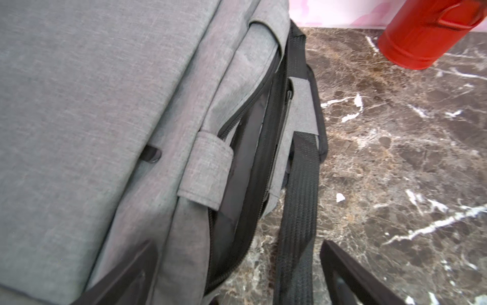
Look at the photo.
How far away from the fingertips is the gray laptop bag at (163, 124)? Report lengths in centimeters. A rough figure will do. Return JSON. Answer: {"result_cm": 9}
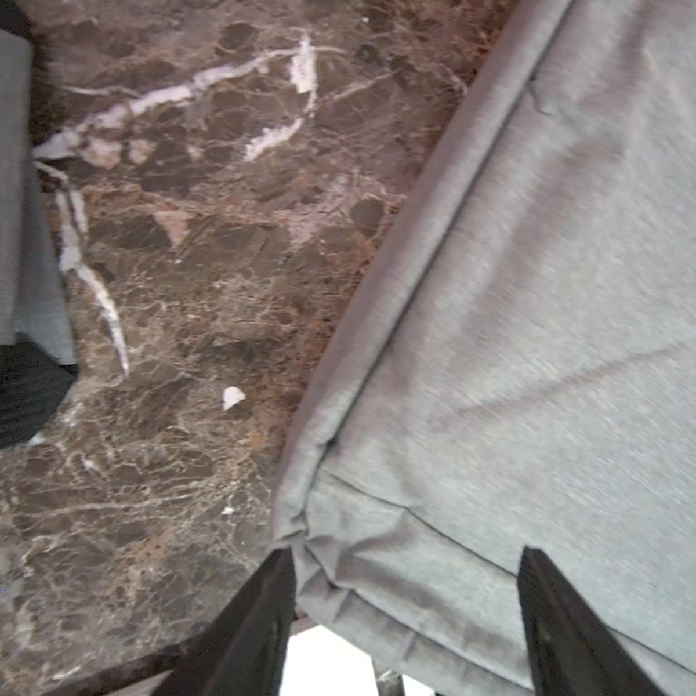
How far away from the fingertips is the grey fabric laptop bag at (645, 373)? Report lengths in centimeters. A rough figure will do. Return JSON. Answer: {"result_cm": 12}
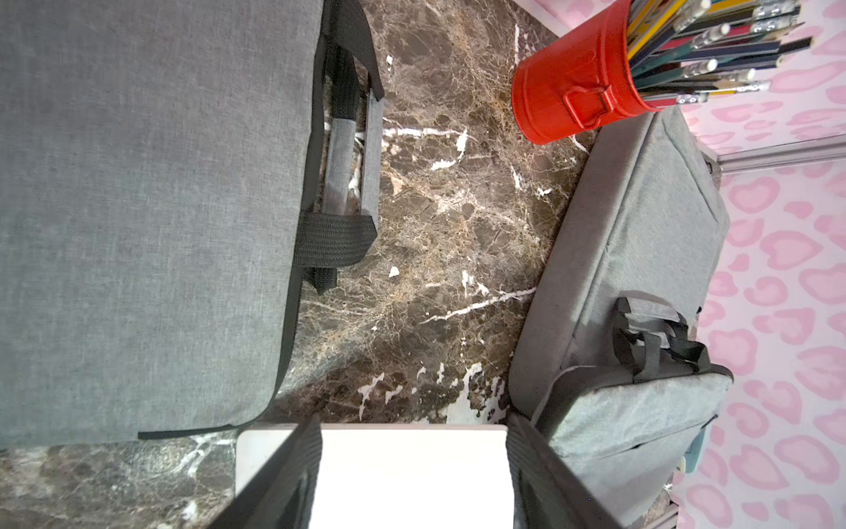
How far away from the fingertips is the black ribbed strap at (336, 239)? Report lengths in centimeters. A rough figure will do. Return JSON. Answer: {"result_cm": 15}
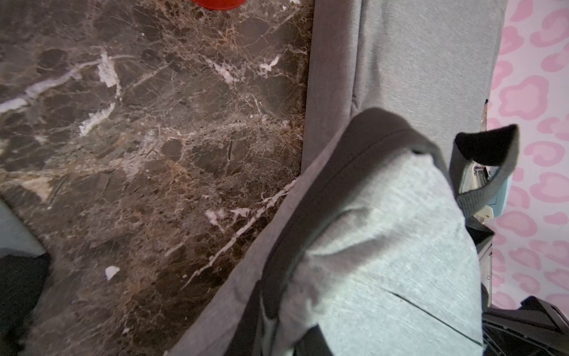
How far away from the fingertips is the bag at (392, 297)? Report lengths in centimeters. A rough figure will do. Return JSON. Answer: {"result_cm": 6}
